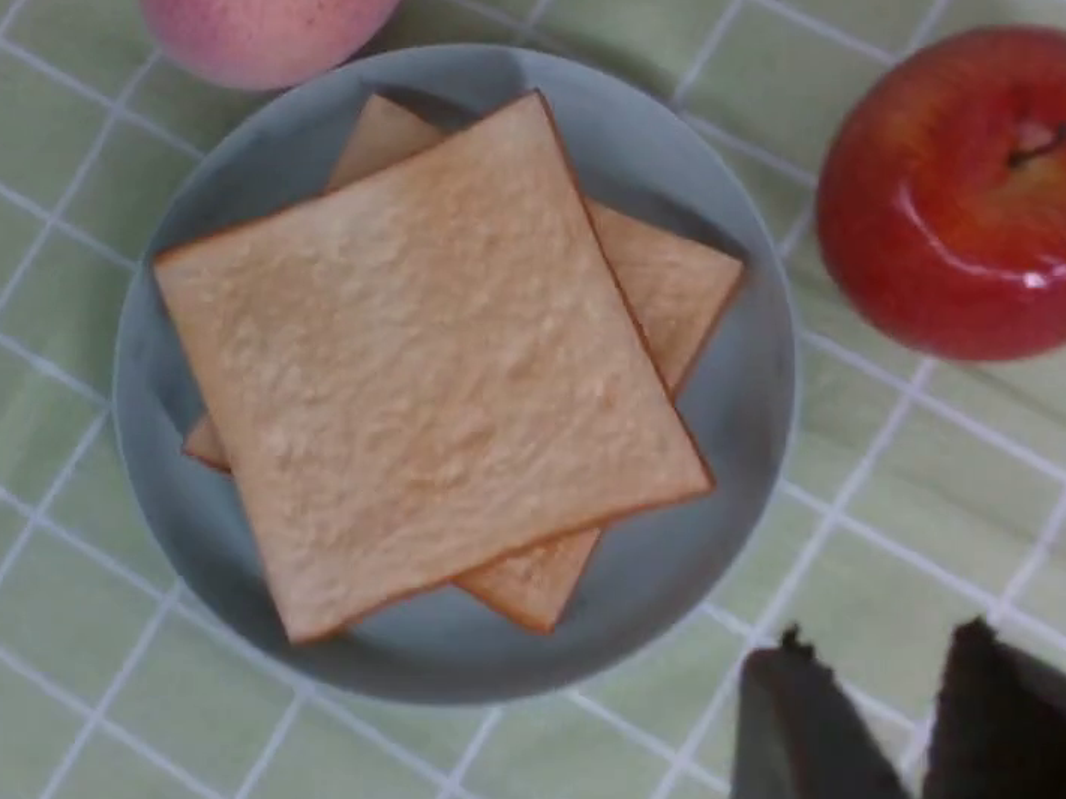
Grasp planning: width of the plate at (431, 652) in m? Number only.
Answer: 0.184
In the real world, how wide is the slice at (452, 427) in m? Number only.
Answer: 0.111
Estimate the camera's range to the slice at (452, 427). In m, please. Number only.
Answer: 0.352
